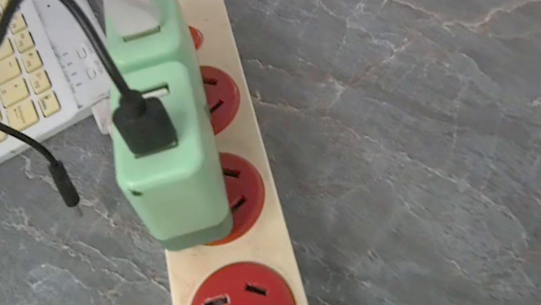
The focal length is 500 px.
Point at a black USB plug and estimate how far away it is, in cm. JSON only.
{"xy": [141, 115], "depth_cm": 13.3}
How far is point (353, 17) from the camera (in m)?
0.266
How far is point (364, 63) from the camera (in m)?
0.249
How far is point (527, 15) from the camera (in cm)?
25.1
